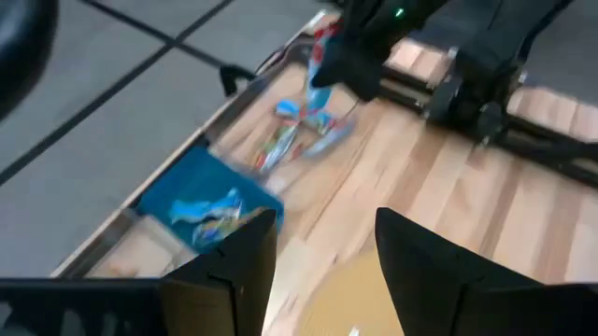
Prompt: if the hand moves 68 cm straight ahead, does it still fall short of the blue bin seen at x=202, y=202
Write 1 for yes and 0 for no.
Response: 0

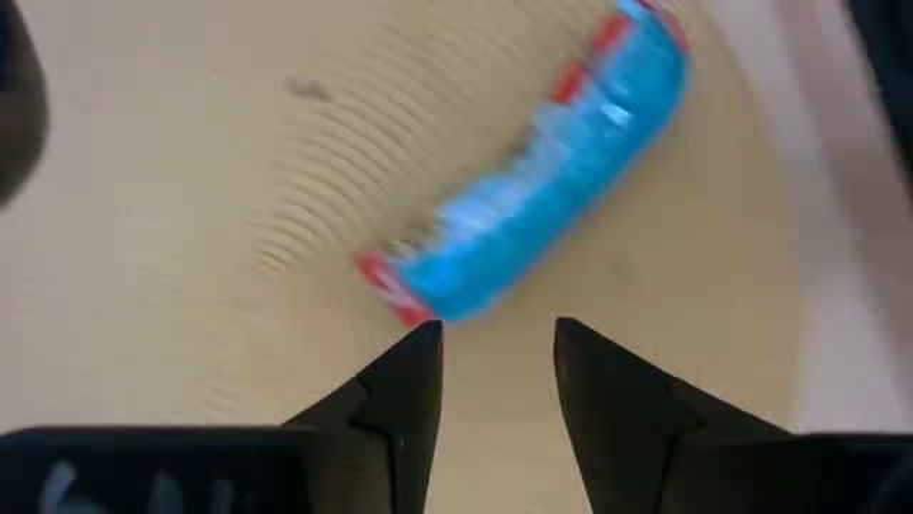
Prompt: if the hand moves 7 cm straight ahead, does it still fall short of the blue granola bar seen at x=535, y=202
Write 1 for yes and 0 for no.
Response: 0

